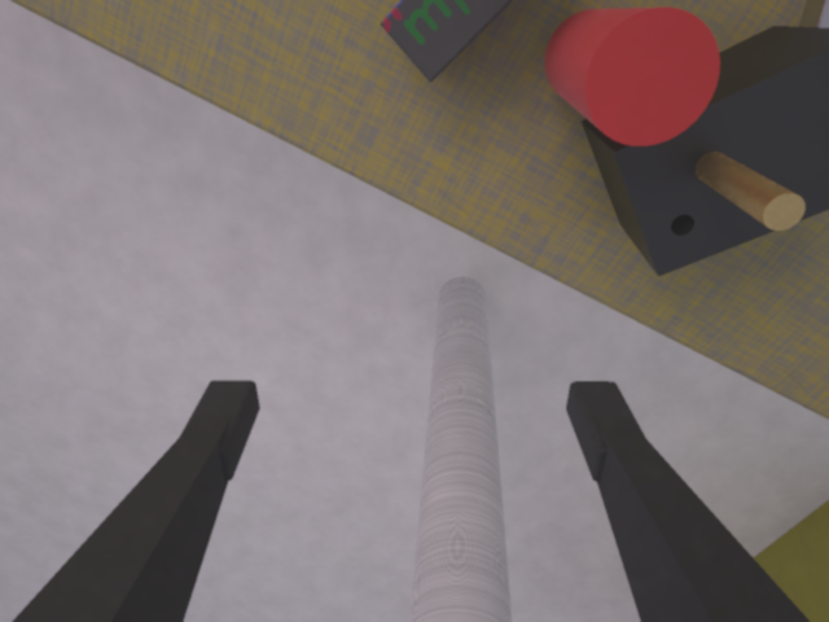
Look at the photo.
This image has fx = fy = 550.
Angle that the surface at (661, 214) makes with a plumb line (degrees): 90 degrees
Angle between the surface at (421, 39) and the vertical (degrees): 90 degrees
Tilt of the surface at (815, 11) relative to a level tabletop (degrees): 89 degrees
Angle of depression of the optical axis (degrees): 61 degrees
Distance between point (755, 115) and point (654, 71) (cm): 4 cm
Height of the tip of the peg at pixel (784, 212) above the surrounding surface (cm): 4 cm
